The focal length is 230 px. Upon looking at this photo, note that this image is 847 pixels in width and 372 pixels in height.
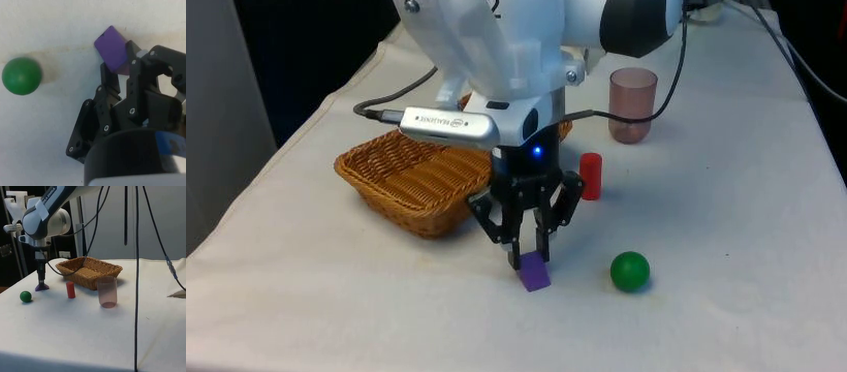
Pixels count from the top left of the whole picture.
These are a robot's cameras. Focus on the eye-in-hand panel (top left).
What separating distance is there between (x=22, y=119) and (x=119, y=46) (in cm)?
17.9

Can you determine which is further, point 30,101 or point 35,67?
point 30,101

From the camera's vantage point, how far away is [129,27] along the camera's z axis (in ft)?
0.830

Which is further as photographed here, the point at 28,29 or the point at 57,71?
the point at 57,71

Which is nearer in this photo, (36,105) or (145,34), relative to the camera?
(145,34)

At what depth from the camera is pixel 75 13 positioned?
24.8cm

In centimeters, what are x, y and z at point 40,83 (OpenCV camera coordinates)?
(-6.7, -1.2, 30.0)

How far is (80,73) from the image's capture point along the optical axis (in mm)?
288

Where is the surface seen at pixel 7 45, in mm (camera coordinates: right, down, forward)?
(-99, -55, 273)

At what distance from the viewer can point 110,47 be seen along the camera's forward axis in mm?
253

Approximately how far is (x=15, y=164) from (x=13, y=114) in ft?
0.359

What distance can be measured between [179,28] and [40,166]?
0.298 meters

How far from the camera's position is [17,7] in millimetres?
248

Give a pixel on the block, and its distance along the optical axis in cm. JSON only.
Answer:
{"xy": [112, 50], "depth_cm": 25.0}

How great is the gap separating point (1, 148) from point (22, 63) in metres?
0.180

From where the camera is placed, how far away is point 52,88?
0.303 m

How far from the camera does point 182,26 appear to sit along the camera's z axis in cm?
25.0

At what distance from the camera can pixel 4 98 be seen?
1.042 feet
